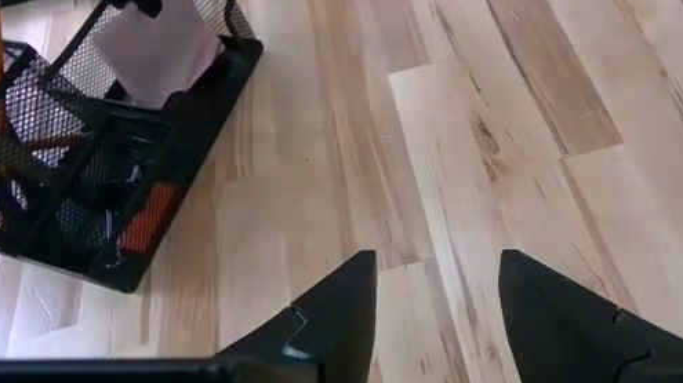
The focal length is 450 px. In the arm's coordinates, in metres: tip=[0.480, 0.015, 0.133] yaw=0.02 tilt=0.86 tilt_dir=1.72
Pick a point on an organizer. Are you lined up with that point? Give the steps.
Organizer: pixel (79, 178)
Where the gripper would land if lowered vertically: (467, 363)
Offset right in the picture ≈ -0.243 m
Offset up in the picture ≈ 0.113 m
Picture right, in the arm's axes = (cos(yaw), sin(yaw)) = (cos(0.02), sin(0.02)) = (1.000, 0.020)
Picture up, in the arm's axes = (-sin(yaw), cos(yaw)) = (-0.020, 1.000)
Move = offset right × picture right + offset up × picture up = -0.243 × (1.000, 0.020) + 0.113 × (-0.020, 1.000) = (-0.245, 0.108) m
Target = tip + move = (0.480, 0.015) + (-0.245, 0.108) = (0.235, 0.123) m
Distance to move = √((-0.245)² + 0.108²) = 0.268 m
Lined up (within 0.02 m)? 0.268 ≥ 0.02, so no
